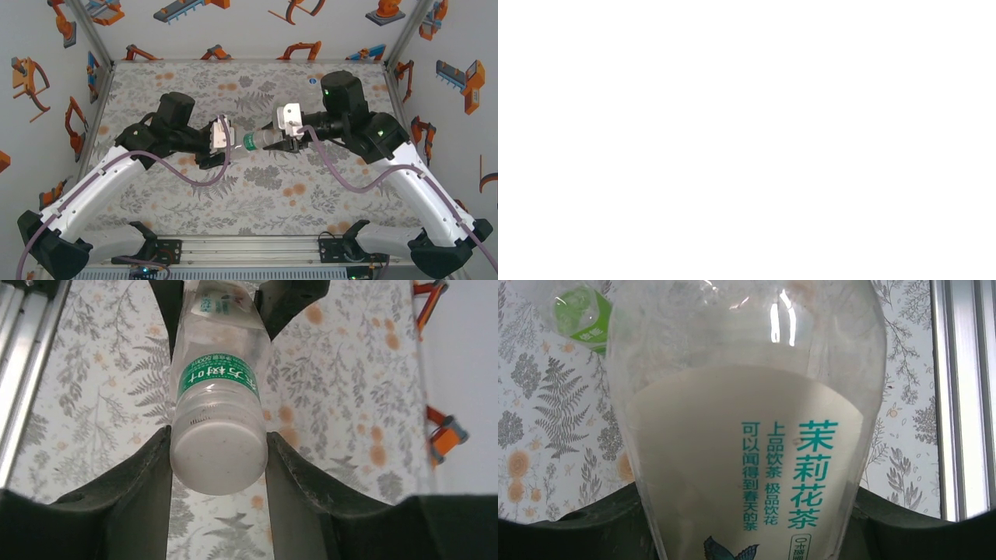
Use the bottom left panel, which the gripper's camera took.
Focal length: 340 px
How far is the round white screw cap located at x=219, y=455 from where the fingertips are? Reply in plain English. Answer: The Euclidean distance from the gripper fingertips to the round white screw cap located at x=219, y=455 is 19 millimeters.
